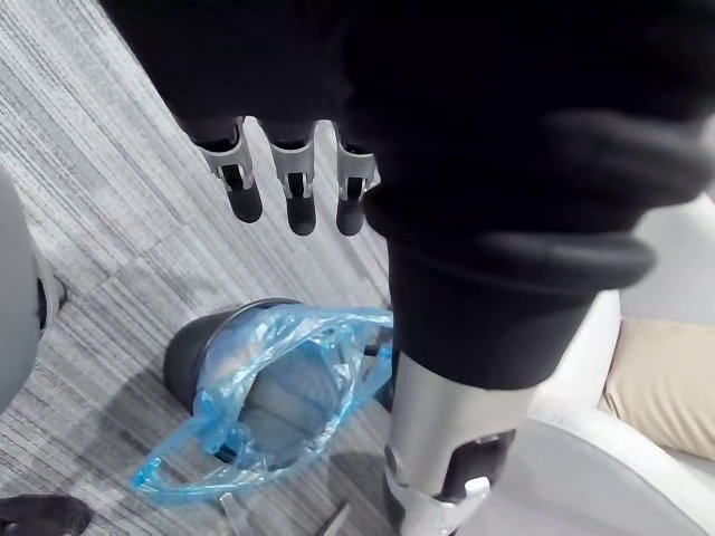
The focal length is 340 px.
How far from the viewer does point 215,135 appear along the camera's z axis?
98mm

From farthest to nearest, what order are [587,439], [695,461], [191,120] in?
[695,461] > [587,439] > [191,120]

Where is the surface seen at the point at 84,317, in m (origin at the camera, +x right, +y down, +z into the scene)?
(-0.405, 0.056, 0.485)

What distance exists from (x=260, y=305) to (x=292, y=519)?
54.9 cm

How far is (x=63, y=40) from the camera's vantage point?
46.6 cm

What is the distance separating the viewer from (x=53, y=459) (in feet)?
1.507

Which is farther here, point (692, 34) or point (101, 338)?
point (101, 338)

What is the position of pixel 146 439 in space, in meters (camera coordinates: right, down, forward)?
(-0.345, 0.254, 0.532)

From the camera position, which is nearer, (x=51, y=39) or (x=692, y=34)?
(x=692, y=34)

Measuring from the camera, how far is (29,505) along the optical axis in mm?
437

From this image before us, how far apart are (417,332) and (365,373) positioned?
40.7cm

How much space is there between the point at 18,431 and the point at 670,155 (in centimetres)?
67.4

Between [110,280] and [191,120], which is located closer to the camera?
[191,120]

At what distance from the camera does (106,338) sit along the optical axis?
501 millimetres

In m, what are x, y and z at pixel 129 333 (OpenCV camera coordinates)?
(-0.363, 0.084, 0.518)

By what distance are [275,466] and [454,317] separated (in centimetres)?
41.8

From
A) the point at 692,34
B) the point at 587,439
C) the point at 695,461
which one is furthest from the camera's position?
the point at 695,461

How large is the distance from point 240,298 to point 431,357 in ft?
1.989

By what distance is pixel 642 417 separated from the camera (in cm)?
70.3

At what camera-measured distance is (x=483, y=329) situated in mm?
61

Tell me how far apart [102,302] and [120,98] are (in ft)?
1.022

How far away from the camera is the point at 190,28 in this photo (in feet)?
0.183

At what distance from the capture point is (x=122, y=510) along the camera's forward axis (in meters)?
0.510
